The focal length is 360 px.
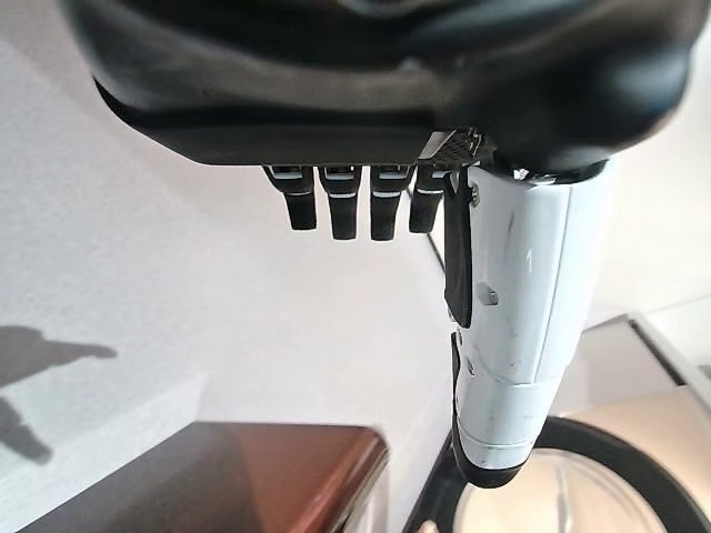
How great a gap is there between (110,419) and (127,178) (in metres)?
0.387

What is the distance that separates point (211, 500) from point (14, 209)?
459 mm

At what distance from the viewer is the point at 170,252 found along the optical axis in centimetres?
62.5

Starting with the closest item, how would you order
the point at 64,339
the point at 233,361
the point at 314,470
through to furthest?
1. the point at 314,470
2. the point at 64,339
3. the point at 233,361

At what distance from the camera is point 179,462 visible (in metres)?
0.423

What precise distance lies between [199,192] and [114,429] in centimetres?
44.1

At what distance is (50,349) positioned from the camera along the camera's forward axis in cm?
44.5

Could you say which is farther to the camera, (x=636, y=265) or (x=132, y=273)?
(x=636, y=265)

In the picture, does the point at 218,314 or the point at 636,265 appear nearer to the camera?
the point at 218,314

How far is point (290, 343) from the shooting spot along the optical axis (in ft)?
2.507

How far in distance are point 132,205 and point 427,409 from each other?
0.935m

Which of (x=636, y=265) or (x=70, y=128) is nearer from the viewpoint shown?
(x=70, y=128)

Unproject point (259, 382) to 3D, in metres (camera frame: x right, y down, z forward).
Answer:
(-0.200, 0.225, 0.669)

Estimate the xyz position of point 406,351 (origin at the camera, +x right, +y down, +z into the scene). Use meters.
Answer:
(0.125, 0.281, 1.124)

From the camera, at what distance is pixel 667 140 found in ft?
3.358

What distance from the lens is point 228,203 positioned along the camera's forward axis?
771 millimetres

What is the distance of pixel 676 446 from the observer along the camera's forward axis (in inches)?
24.92

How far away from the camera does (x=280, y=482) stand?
32.5cm

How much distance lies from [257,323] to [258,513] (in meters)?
0.453

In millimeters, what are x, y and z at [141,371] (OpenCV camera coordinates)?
(-328, 159, 519)

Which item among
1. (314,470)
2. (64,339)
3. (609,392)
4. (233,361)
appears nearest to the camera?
(314,470)

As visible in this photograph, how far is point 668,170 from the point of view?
104.8 cm

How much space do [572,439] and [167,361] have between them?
1.984 feet
